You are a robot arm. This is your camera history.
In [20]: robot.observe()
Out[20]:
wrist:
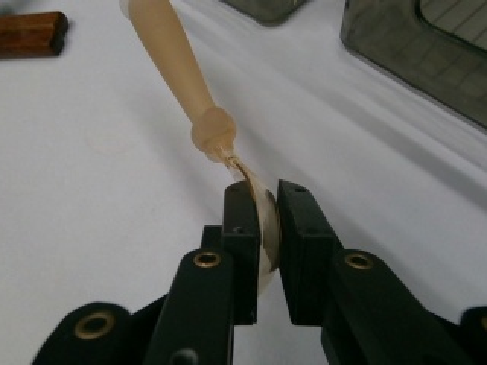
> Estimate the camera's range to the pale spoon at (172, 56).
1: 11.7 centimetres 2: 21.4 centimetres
1: 11.7 centimetres
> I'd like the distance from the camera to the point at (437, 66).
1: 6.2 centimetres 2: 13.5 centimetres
2: 13.5 centimetres
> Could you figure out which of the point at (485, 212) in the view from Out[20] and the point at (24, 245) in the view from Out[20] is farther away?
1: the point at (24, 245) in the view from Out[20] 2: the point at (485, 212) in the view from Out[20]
1: the point at (24, 245) in the view from Out[20]
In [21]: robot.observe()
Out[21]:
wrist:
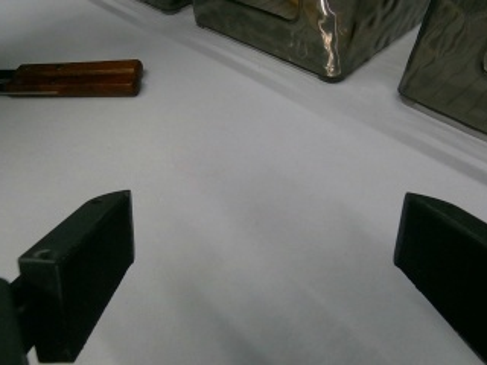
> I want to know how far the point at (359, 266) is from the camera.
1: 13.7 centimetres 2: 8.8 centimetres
1: 13.7 centimetres
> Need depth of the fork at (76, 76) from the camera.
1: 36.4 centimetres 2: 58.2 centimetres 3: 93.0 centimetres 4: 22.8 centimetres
4: 22.8 centimetres
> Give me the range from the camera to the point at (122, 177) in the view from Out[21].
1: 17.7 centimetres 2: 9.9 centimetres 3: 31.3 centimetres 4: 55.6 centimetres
1: 17.7 centimetres
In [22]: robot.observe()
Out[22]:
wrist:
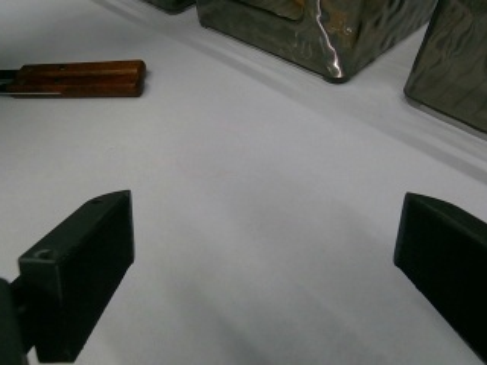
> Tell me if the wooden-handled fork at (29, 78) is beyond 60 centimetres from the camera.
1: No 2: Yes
1: No
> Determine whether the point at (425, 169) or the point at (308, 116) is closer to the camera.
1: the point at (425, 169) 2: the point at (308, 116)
1: the point at (425, 169)
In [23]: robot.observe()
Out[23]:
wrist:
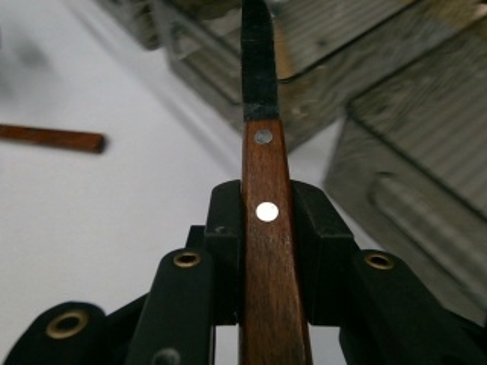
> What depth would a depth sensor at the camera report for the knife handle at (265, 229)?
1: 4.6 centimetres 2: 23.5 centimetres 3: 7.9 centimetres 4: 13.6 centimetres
3: 7.9 centimetres
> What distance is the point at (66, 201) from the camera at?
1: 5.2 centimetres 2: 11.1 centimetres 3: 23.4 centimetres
3: 23.4 centimetres
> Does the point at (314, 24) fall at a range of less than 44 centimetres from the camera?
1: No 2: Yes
2: Yes
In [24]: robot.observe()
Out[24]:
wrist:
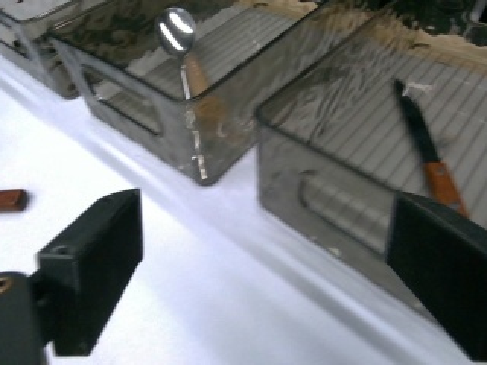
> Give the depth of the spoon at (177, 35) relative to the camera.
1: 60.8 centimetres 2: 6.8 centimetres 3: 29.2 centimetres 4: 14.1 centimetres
3: 29.2 centimetres
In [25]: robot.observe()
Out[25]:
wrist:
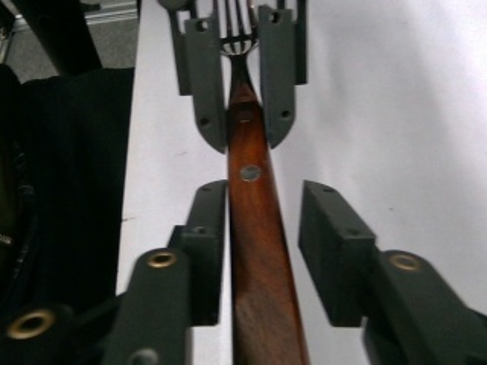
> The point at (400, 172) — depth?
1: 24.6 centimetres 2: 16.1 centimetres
2: 16.1 centimetres
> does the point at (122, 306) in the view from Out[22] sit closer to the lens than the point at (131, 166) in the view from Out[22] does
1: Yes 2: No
1: Yes
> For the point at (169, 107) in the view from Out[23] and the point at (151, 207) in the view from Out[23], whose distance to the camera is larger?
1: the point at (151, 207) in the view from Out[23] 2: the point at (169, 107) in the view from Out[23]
2: the point at (169, 107) in the view from Out[23]
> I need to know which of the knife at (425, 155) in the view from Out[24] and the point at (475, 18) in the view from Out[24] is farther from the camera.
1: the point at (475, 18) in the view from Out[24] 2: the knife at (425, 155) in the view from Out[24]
1: the point at (475, 18) in the view from Out[24]
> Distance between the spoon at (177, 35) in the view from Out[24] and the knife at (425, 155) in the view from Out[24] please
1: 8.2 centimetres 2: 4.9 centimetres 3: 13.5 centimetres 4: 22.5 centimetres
4: 22.5 centimetres
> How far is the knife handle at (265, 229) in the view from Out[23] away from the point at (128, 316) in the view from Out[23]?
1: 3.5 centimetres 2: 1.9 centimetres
1: 3.5 centimetres
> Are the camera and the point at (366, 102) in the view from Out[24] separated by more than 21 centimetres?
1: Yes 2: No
1: Yes
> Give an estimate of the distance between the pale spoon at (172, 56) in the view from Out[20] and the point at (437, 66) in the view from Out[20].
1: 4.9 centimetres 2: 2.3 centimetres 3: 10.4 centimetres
3: 10.4 centimetres
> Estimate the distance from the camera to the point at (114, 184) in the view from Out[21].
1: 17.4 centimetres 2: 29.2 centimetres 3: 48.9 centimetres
1: 17.4 centimetres
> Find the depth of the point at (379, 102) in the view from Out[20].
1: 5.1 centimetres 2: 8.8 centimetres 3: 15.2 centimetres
3: 15.2 centimetres
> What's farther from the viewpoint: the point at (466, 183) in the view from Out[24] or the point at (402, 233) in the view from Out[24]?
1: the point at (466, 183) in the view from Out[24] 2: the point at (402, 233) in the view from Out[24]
1: the point at (466, 183) in the view from Out[24]
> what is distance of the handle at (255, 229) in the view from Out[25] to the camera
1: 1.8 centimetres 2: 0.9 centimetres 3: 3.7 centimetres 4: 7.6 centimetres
4: 7.6 centimetres
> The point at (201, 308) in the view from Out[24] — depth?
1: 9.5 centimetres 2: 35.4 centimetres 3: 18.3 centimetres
3: 18.3 centimetres
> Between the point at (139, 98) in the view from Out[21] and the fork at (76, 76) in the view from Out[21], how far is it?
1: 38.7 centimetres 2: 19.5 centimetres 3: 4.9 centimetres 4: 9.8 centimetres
3: 4.9 centimetres
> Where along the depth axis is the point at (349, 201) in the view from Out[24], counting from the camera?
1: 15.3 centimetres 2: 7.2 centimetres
1: 15.3 centimetres
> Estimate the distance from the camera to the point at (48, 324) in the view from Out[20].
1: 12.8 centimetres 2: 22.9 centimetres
1: 12.8 centimetres
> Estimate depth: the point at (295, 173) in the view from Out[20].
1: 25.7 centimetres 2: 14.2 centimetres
2: 14.2 centimetres
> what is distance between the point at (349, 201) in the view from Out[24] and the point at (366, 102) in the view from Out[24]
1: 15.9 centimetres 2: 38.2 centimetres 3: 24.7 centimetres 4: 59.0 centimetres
1: 15.9 centimetres
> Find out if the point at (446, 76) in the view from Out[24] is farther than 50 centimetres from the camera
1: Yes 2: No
2: No
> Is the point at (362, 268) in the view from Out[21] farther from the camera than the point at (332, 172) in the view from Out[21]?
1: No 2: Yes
1: No
